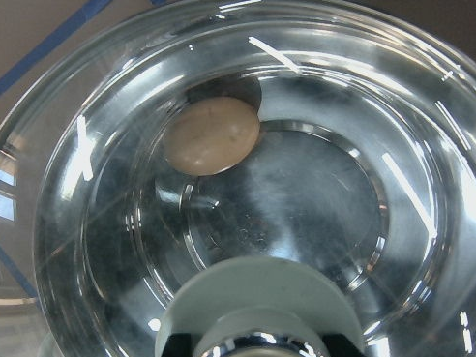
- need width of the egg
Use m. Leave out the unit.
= 0.056
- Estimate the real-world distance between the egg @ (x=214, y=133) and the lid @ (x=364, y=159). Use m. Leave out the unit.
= 0.092
